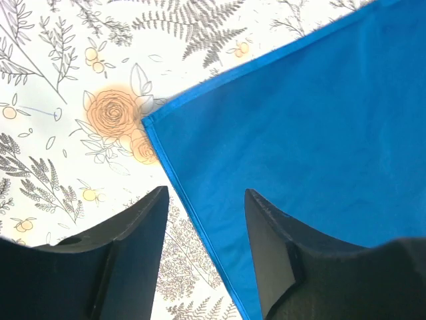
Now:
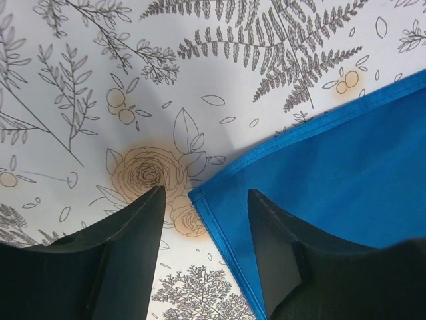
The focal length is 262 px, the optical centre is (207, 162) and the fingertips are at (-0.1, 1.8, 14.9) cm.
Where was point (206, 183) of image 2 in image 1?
[154, 116]
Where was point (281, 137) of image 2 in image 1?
[203, 85]
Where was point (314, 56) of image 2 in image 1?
[218, 32]
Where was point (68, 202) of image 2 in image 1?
[54, 132]
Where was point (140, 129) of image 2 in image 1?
[108, 77]
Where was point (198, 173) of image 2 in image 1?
[148, 111]
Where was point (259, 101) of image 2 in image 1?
[186, 60]
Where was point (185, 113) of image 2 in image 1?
[138, 66]
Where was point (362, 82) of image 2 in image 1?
[251, 50]
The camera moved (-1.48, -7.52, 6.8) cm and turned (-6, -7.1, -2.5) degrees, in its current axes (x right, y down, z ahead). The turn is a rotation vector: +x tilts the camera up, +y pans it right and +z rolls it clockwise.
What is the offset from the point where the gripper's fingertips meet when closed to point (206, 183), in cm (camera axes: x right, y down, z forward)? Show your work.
In image 1: (154, 116)
Lens distortion: small
With the camera's turn undone = (154, 116) rotated by (6, 7.1, 2.5) degrees = (189, 86)
Shift in y = 86 - 183 = -97 px
Pixels from centre = 86 - 162 = -76 px
Depth = (focal length * move down - pixels from centre * move ahead) / shift = (262 * (-7.52) - (-76) * 6.8) / (-97) = (-1970.24 - (-516.8)) / (-97) = -1453.44 / (-97) = 15.0 cm
Right of the camera = (x - centre x) * depth / focal length = (206 - 207) * 15.0 / 262 = -0.1 cm
Down from the camera = (y - centre y) * depth / focal length = (183 - 162) * 15.0 / 262 = 1.2 cm
From the fingertips = (right, down, depth) - fingertips = (-0.1, 1.2, 15.0) - (-0.1, 1.8, 14.9) = (0.0, -0.6, 0.1) cm
Between the fingers? yes
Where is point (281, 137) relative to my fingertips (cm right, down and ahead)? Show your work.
In image 1: (203, 85)
Lens distortion: small
With the camera's turn undone = (203, 85) rotated by (6, 7.1, 2.5) degrees = (240, 54)
Shift in y = 54 - 137 = -83 px
Pixels from centre = 54 - 162 = -108 px
Depth = (focal length * move down - pixels from centre * move ahead) / shift = (262 * (-7.52) - (-108) * 6.8) / (-83) = (-1970.24 - (-734.4)) / (-83) = -1235.84 / (-83) = 14.9 cm
Right of the camera = (x - centre x) * depth / focal length = (281 - 207) * 14.9 / 262 = 4.2 cm
Down from the camera = (y - centre y) * depth / focal length = (137 - 162) * 14.9 / 262 = -1.4 cm
From the fingertips = (right, down, depth) - fingertips = (4.2, -1.4, 14.9) - (-0.1, 1.8, 14.9) = (4.3, -3.2, 0.0) cm
Between the fingers? no
